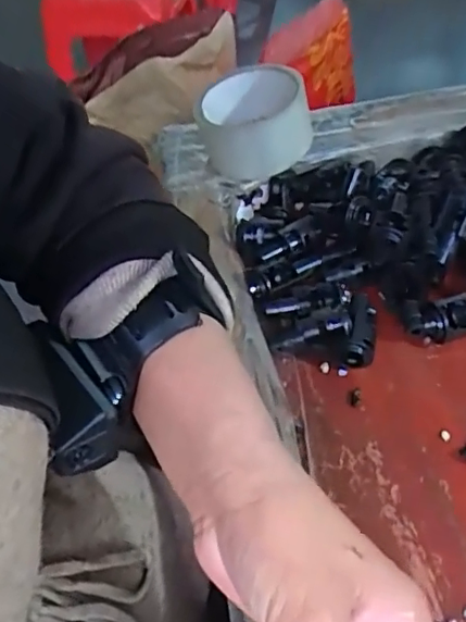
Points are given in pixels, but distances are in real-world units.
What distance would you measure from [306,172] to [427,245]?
133 mm

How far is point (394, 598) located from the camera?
20.3 centimetres

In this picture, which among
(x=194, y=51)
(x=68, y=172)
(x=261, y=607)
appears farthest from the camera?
(x=194, y=51)

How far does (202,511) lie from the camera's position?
22.7 cm

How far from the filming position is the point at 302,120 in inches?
19.31

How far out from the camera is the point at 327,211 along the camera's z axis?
449mm

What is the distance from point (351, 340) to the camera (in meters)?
0.376

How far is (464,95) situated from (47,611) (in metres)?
0.506

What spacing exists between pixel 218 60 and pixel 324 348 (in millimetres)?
532

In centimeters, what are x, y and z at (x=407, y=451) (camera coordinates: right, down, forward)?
(10.0, 8.0, 35.3)

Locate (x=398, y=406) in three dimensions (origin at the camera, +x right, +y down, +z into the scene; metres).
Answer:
(0.100, 0.057, 0.374)

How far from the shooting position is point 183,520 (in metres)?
0.384

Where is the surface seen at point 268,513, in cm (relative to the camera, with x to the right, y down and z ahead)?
(1.2, 6.7, 20.7)

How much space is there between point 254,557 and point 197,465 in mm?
39

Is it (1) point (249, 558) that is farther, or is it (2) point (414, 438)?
(2) point (414, 438)

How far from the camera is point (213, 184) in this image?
1.673 ft

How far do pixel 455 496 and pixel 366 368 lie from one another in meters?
0.092

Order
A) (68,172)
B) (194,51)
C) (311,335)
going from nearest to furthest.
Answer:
1. (68,172)
2. (311,335)
3. (194,51)

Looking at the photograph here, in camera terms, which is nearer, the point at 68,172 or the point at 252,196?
the point at 68,172

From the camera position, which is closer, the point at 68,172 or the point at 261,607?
the point at 261,607

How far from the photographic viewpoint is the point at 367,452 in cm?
35.6

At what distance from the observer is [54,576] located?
258mm

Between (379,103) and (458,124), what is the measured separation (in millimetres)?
70
